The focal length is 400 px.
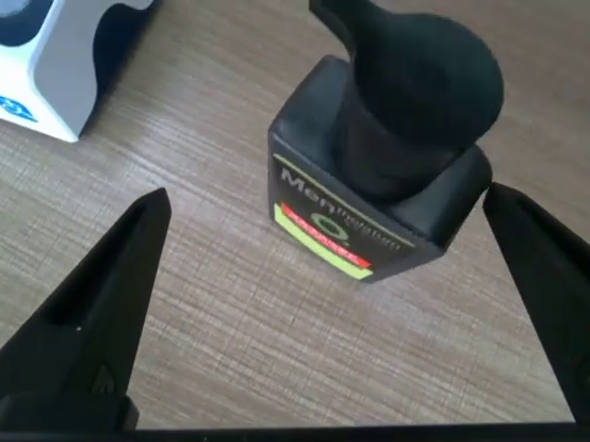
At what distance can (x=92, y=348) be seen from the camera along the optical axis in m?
0.073

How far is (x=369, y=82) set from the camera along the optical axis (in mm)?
77

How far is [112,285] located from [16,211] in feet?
0.533

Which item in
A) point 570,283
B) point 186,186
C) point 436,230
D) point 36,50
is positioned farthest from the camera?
point 186,186

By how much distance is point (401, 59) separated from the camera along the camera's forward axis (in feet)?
0.251

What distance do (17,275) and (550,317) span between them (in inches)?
8.85

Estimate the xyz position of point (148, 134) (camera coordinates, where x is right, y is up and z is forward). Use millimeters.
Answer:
(-82, 49, 222)

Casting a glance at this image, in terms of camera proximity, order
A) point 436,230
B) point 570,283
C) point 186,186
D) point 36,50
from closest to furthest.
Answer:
point 570,283
point 436,230
point 36,50
point 186,186

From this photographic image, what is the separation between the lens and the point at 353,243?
0.506 ft

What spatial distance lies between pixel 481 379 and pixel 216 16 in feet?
0.843

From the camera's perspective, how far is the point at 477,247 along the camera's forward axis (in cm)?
22.4

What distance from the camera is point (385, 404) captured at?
201 mm

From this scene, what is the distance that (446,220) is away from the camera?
11.7 cm

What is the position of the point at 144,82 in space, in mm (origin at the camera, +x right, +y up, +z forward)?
(-87, 80, 229)

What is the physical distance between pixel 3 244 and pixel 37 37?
10.3cm

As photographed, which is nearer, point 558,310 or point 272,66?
point 558,310

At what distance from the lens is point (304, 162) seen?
115 millimetres

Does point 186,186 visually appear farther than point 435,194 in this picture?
Yes

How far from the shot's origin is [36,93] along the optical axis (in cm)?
17.9

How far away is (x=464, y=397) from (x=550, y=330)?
0.136m

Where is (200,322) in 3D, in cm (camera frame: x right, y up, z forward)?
(-4.8, -5.1, 20.2)

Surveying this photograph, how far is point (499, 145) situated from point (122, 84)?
22.6cm

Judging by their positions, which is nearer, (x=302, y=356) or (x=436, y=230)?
(x=436, y=230)
